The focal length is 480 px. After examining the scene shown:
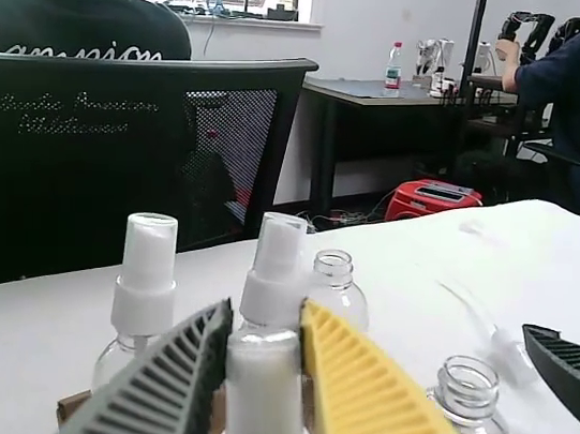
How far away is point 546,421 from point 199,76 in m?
0.389

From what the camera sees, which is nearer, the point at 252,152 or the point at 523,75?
the point at 252,152

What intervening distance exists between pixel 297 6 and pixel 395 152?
0.758 meters

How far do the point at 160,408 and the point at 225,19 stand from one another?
6.319ft

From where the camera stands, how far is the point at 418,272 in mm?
464

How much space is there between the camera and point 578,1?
2.528 metres

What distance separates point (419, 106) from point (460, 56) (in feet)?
1.463

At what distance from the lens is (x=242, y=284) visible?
1.394 ft

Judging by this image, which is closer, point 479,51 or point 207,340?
point 207,340

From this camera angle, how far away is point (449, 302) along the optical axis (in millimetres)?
419

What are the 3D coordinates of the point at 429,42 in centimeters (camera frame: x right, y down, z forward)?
(56.0, -70.3, 196.0)

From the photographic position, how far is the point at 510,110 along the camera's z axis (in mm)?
1710

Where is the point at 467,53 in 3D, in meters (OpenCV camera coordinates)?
(0.673, -0.620, 1.847)

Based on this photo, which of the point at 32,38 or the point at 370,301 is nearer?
the point at 370,301

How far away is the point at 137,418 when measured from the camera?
85 mm

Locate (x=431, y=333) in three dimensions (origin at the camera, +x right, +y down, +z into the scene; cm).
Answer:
(10.9, 9.0, 37.6)

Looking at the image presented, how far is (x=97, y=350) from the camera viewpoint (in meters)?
0.340

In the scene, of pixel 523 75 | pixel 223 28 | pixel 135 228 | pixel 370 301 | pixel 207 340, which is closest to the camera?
pixel 207 340

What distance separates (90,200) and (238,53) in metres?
1.520

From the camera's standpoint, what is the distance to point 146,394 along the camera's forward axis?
3.57 inches

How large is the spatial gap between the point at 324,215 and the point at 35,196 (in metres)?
1.656

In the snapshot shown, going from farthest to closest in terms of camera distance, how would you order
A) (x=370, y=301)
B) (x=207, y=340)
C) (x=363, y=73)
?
1. (x=363, y=73)
2. (x=370, y=301)
3. (x=207, y=340)

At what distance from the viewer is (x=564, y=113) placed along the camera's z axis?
1435mm
